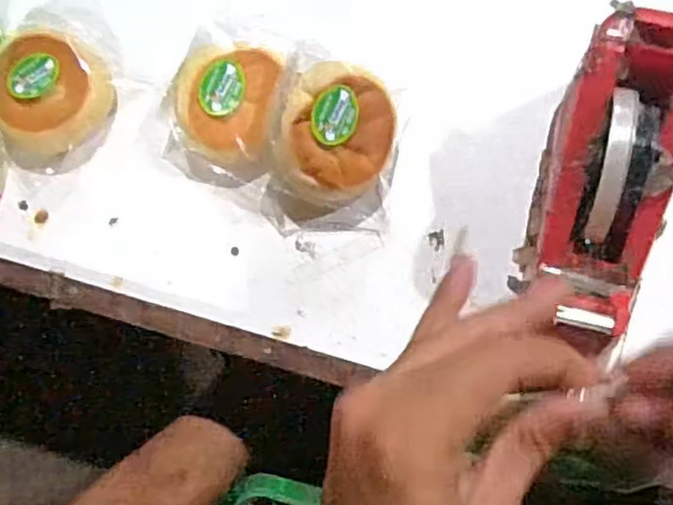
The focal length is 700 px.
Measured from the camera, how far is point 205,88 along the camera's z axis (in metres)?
0.492

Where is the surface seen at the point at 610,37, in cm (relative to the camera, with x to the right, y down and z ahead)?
(15.3, -11.8, 39.7)

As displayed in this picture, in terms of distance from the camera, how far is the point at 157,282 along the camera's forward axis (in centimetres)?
51.0

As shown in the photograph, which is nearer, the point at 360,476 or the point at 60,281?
the point at 360,476

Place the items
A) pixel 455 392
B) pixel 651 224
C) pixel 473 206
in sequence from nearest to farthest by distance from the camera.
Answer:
1. pixel 455 392
2. pixel 651 224
3. pixel 473 206

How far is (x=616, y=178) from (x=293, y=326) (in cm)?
23.2

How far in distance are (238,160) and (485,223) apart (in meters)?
0.178

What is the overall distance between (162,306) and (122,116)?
148mm

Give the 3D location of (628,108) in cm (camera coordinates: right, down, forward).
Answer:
(15.8, -7.6, 38.3)

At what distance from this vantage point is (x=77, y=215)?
529 mm

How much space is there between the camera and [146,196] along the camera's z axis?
528 mm

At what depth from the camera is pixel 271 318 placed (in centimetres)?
49.4

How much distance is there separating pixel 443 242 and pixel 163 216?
20.7 cm

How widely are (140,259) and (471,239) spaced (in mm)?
241

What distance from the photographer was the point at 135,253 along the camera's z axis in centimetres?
51.7

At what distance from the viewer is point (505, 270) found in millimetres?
477

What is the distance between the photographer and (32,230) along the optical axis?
0.527m

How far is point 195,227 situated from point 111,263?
0.067 meters

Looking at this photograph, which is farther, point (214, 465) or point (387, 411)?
point (214, 465)

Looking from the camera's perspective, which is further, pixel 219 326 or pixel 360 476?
pixel 219 326

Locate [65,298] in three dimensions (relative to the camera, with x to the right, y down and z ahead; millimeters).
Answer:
(-196, 36, 507)

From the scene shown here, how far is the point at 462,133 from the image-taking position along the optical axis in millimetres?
509

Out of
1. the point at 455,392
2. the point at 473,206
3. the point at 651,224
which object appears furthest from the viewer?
the point at 473,206
